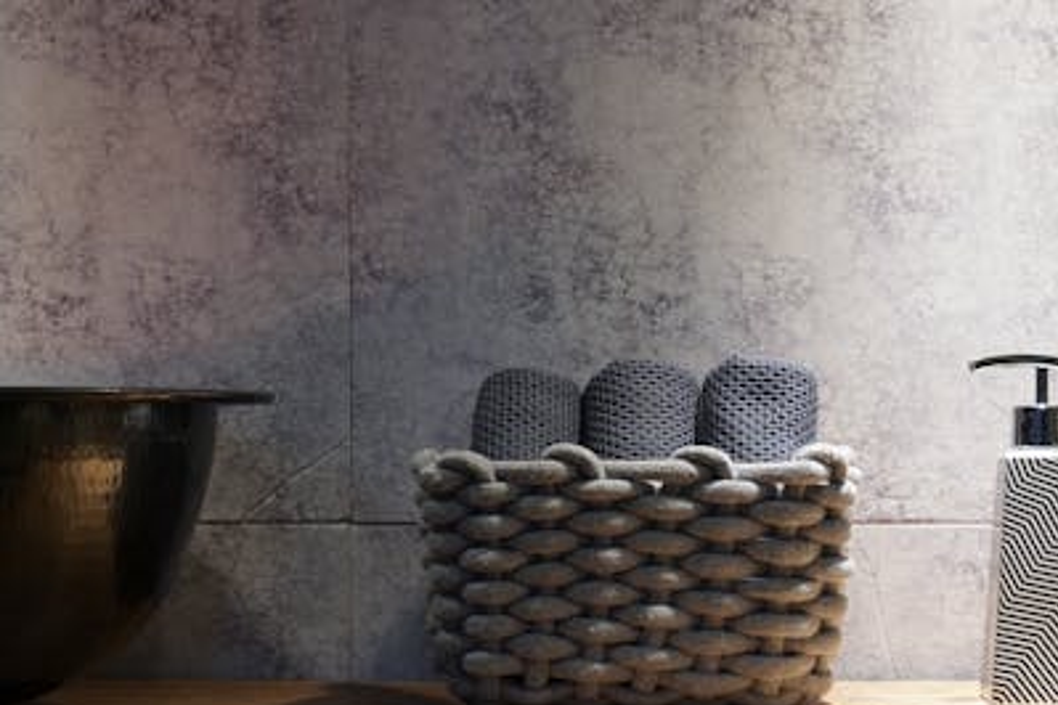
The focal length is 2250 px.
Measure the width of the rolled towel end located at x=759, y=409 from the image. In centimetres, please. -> 6.7 centimetres.
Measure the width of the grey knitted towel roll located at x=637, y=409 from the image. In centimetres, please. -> 6.7 centimetres.
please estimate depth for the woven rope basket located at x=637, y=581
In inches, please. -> 47.5 inches.
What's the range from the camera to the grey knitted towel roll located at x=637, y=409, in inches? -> 49.4 inches.
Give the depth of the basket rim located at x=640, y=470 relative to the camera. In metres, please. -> 1.201 metres.
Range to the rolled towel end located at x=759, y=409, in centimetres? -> 124.7 centimetres.
